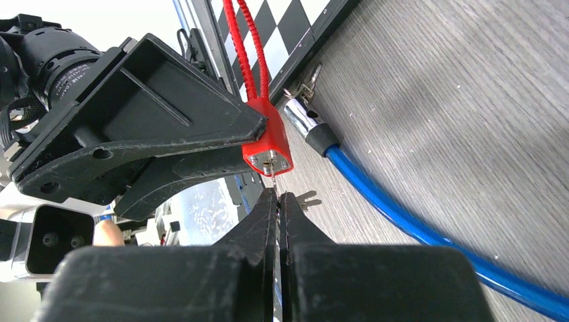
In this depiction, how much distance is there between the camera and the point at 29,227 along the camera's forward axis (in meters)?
0.167

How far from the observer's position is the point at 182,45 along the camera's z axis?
559mm

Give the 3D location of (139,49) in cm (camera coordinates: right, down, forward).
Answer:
(-7.6, -5.8, 14.8)

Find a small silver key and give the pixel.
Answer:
[274, 176]

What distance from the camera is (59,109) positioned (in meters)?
0.152

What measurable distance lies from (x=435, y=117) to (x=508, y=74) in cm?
4.3

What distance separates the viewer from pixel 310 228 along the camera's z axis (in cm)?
9.1

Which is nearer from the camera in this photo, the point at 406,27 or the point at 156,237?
the point at 406,27

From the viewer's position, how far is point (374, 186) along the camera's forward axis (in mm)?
221

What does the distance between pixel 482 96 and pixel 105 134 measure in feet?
0.671

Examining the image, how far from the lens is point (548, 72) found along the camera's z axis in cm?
13.4

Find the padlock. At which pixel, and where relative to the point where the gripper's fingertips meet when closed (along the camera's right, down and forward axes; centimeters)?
(268,143), offset (-0.5, -2.5, -1.2)

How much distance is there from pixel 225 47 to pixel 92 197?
0.259 m

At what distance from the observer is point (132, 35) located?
0.695m

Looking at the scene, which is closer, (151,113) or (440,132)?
(151,113)

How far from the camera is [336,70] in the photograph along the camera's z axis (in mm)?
245

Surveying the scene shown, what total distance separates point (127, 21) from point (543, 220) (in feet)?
2.635

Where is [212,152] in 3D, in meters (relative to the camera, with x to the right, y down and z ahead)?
(-0.046, -0.006, 0.182)

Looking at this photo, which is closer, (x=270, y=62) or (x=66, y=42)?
(x=66, y=42)
